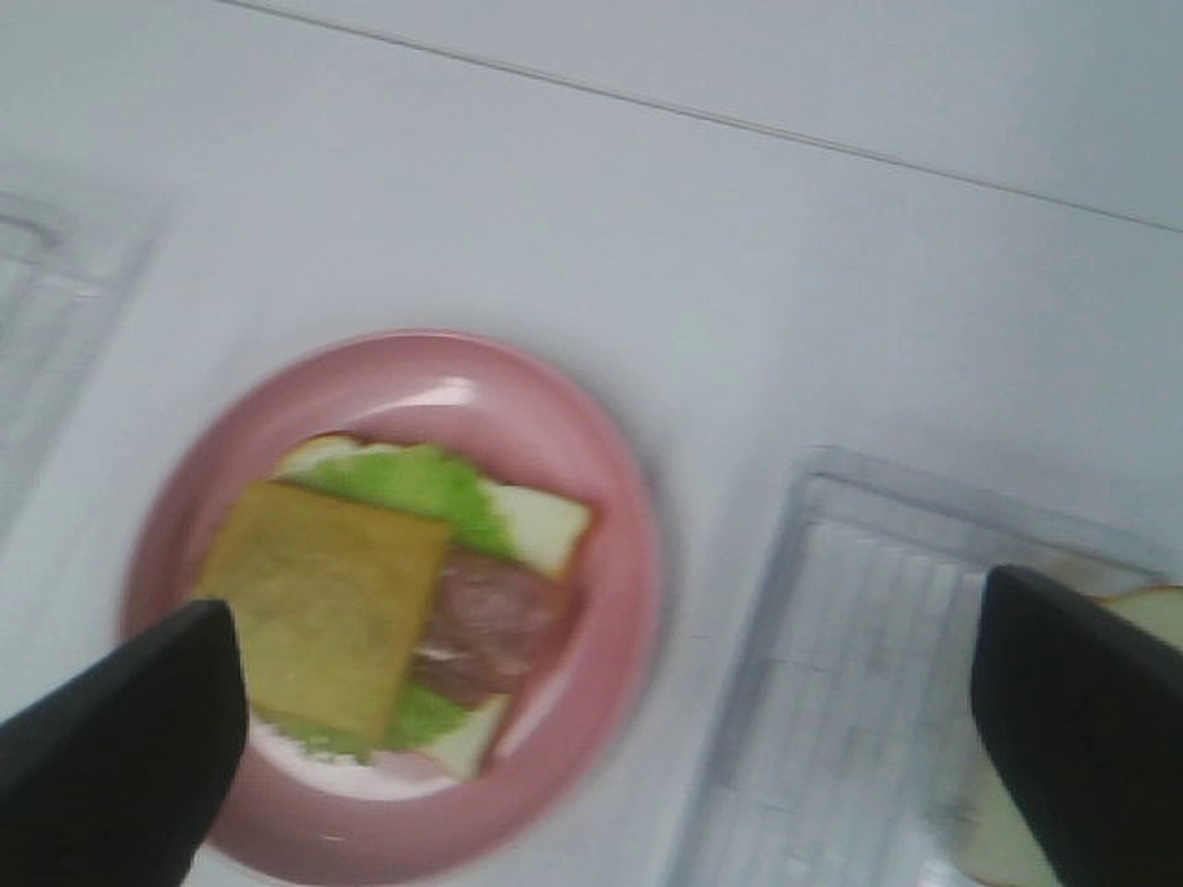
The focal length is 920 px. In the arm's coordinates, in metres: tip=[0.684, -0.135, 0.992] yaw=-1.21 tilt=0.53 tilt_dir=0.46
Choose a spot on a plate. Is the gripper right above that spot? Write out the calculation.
Plate: pixel (305, 821)
Where the gripper would land: (610, 591)
Gap right in the image ≈ -0.113 m
Gap up in the image ≈ -0.084 m
Image right, in the arm's axes = (cos(yaw), sin(yaw)) = (cos(-1.21), sin(-1.21)) = (0.353, -0.936)
Image up, in the arm's axes = (-sin(yaw), cos(yaw)) = (0.936, 0.353)
Move = gap right × image right + gap up × image up = -0.113 × (0.353, -0.936) + (-0.084) × (0.936, 0.353) = (-0.119, 0.076) m
Target = tip + move = (0.684, -0.135) + (-0.119, 0.076) = (0.565, -0.059) m
Length of the move = √((-0.119)² + 0.076²) = 0.141 m
Lined up (within 0.02 m)? 0.141 ≥ 0.02, so no
